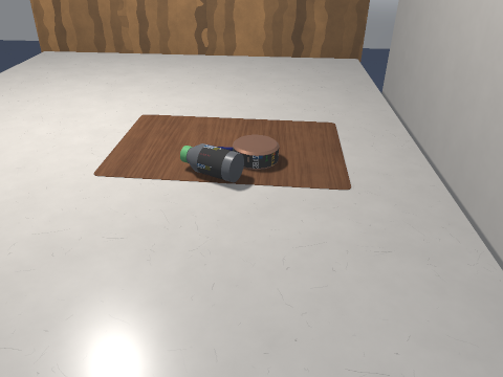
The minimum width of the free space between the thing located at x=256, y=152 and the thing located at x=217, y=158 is 1.8 cm.
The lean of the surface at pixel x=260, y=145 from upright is 90°.
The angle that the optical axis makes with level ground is 30°.
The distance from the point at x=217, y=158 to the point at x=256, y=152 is 7.9 cm.
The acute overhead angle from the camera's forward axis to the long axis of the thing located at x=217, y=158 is 62°.
